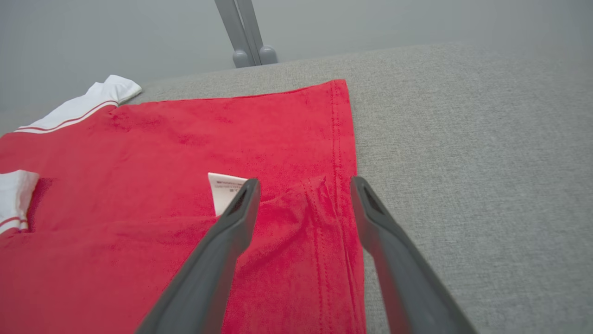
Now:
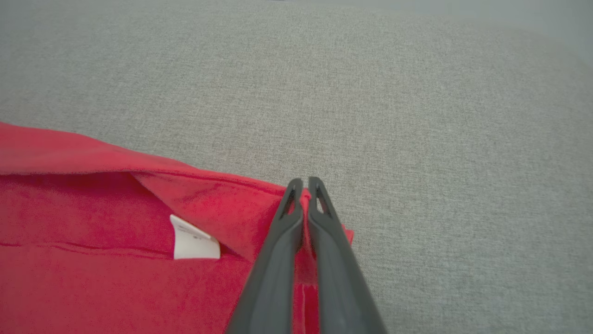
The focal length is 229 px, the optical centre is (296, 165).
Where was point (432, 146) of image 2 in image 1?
[510, 222]
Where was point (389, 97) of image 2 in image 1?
[437, 165]
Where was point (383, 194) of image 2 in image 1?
[474, 306]
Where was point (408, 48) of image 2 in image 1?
[436, 94]
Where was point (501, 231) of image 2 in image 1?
out of view
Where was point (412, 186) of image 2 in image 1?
[504, 285]
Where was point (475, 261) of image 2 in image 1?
out of view
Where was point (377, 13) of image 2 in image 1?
[386, 58]
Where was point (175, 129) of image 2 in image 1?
hidden
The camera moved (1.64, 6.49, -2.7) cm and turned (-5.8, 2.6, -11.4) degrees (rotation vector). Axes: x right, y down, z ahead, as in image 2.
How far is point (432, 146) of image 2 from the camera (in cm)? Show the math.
Same point in image 1: (510, 222)
Lens distortion: too large to triangulate
Estimated depth ~ 18.6 cm
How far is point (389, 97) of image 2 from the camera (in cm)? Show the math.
Same point in image 1: (437, 165)
Lens distortion: small
Corrected for the turn = (437, 165) rotated by (5.8, -2.6, 11.4) degrees = (423, 168)
Shift in y = 168 - 97 = 71 px
Pixels from centre = 168 - 165 = 3 px
Depth = (focal length * move down - pixels from centre * move ahead) / shift = (229 * 6.49 - 3 * (-2.7)) / 71 = (1486.21 - (-8.1)) / 71 = 1494.31 / 71 = 21.0 cm
